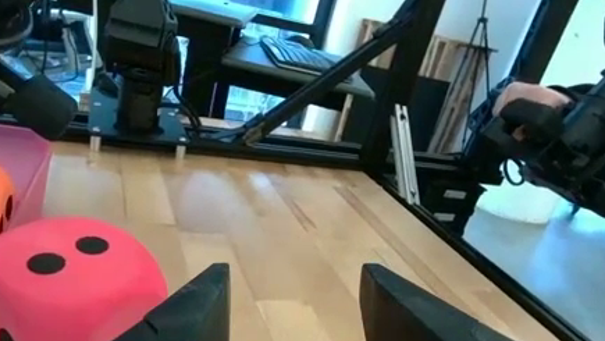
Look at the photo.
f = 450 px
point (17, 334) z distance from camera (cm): 18.6
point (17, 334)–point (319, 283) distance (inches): 10.6
